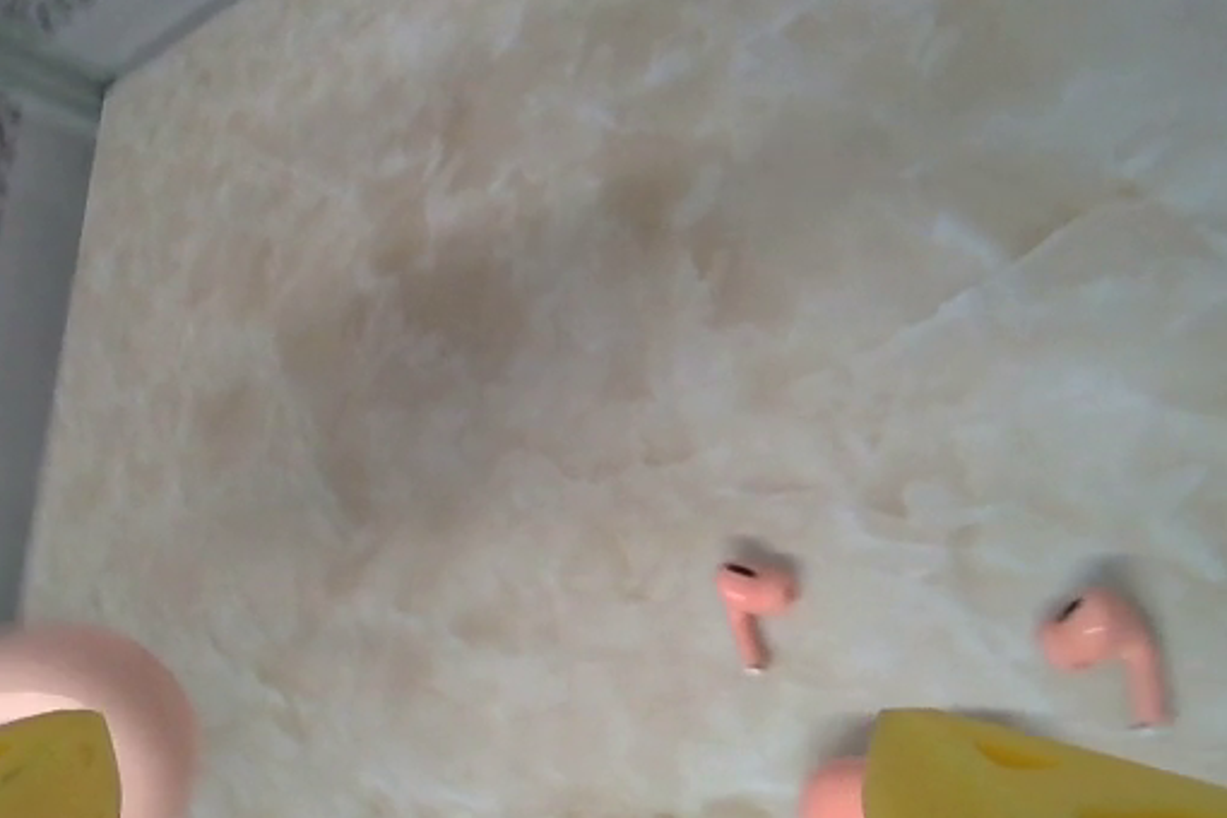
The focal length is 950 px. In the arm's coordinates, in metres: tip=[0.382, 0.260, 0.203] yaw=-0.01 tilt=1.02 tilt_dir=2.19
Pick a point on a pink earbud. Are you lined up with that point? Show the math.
Pink earbud: pixel (1098, 629)
Where the gripper would land if it went straight down: (1042, 718)
Error right in the image ≈ 0.018 m
Error up in the image ≈ 0.019 m
Image right, in the arm's axes = (cos(yaw), sin(yaw)) = (cos(-0.01), sin(-0.01)) = (1.000, -0.010)
Image up, in the arm's axes = (-sin(yaw), cos(yaw)) = (0.010, 1.000)
Move = error right × image right + error up × image up = 0.018 × (1.000, -0.010) + 0.019 × (0.010, 1.000) = (0.018, 0.019) m
New position = tip + move = (0.382, 0.260) + (0.018, 0.019) = (0.400, 0.279) m
Length of the move = √(0.018² + 0.019²) = 0.026 m
Lined up (within 0.02 m)? 0.026 ≥ 0.02, so no
